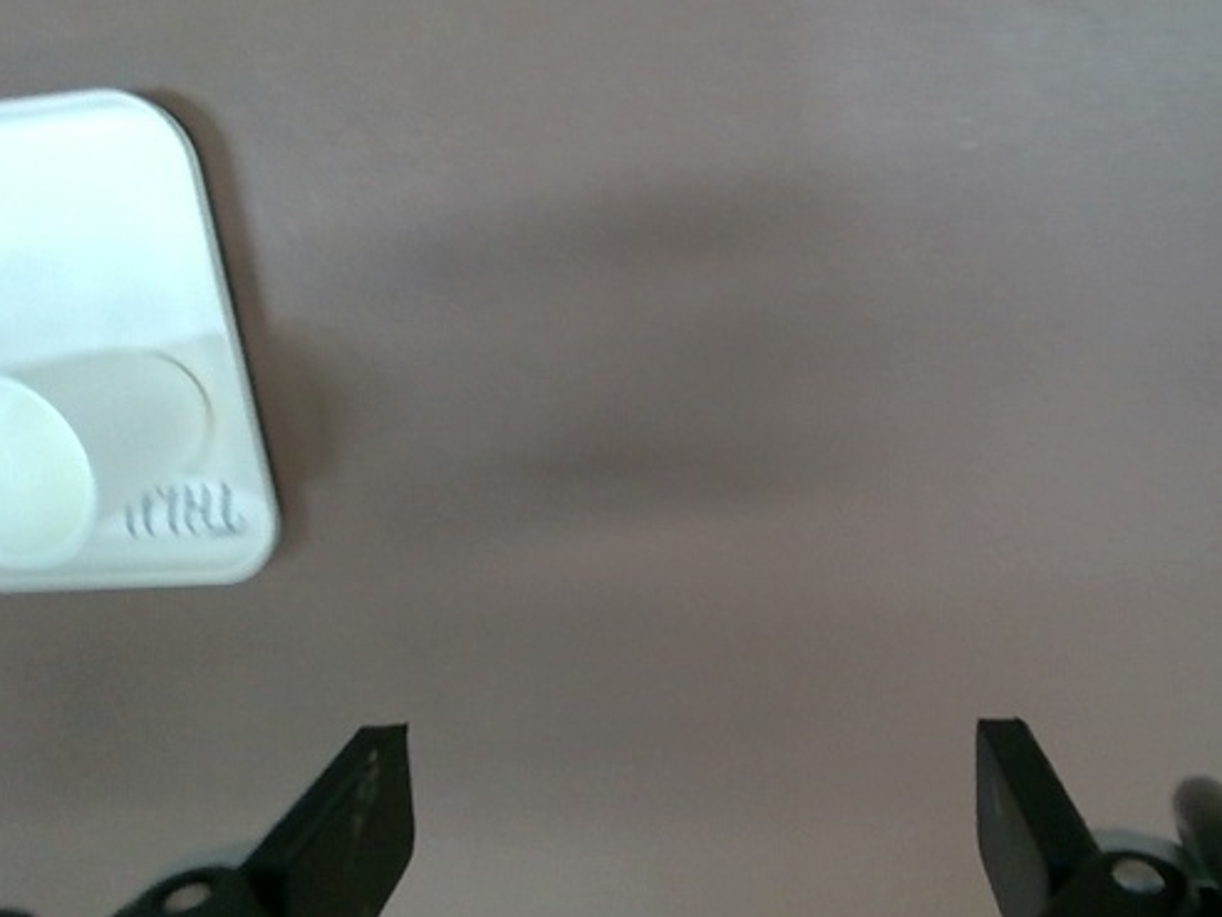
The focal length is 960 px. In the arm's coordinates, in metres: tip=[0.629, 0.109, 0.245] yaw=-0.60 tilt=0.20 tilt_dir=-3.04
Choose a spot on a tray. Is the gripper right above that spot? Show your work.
Tray: pixel (110, 236)
Going straight down, the gripper lands at: (813, 391)
Error right in the picture ≈ -0.307 m
Error up in the picture ≈ 0.064 m
Picture right, in the arm's axes = (cos(yaw), sin(yaw)) = (cos(-0.60), sin(-0.60)) = (0.825, -0.565)
Picture up, in the arm's axes = (-sin(yaw), cos(yaw)) = (0.565, 0.825)
Move = error right × picture right + error up × picture up = -0.307 × (0.825, -0.565) + 0.064 × (0.565, 0.825) = (-0.217, 0.226) m
Goal = tip + move = (0.629, 0.109) + (-0.217, 0.226) = (0.412, 0.335) m
Length of the move = √((-0.217)² + 0.226²) = 0.313 m
Lined up (within 0.02 m)? 0.313 ≥ 0.02, so no
